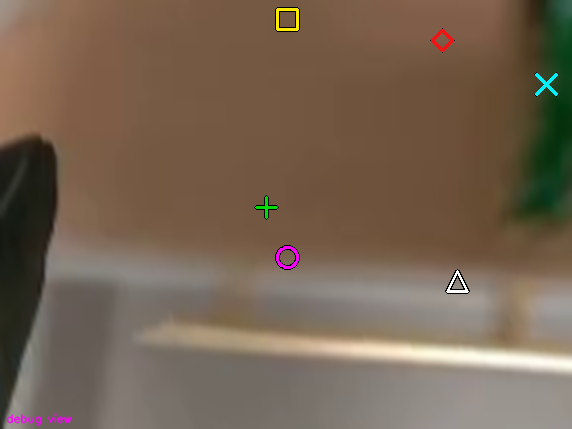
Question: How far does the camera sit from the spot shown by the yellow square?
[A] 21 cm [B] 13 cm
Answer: [A]

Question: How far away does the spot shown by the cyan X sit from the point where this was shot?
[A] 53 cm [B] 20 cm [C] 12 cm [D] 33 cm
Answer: [B]

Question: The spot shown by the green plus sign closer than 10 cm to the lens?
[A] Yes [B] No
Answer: [B]

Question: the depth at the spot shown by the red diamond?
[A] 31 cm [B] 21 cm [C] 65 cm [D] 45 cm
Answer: [B]

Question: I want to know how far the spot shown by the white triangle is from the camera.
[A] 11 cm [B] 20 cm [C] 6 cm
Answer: [B]

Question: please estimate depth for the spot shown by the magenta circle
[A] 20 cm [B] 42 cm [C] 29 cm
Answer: [A]

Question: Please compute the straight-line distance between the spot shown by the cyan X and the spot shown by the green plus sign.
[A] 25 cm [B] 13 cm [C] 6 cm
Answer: [C]

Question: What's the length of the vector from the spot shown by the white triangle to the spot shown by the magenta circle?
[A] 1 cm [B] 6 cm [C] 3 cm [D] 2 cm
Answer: [C]

